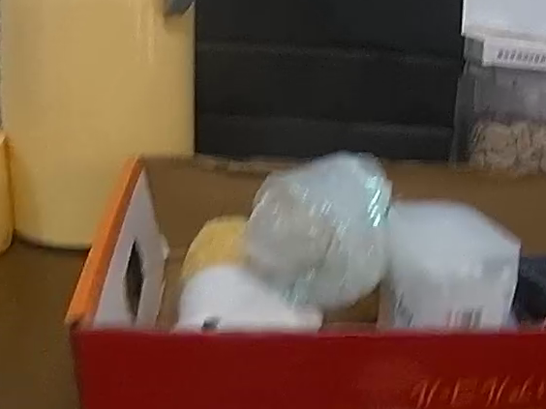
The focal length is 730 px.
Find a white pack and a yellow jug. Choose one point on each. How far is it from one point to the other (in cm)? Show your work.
White pack: pixel (448, 265), depth ≈ 28.1 cm
Yellow jug: pixel (100, 53), depth ≈ 44.1 cm
Gap in the image plane ≈ 22.8 cm
Depth gap = 44.1 − 28.1 = 16.0 cm
Straight-line distance = √(gap in the image plane² + depth gap²) = √(22.8² + 16.0²) = 27.9 cm
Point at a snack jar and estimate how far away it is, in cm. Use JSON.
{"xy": [516, 100], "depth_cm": 58.6}
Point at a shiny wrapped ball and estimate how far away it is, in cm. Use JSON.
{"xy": [319, 236], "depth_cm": 29.3}
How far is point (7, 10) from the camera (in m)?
0.439
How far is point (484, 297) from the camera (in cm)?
28.2
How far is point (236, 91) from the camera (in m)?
0.599
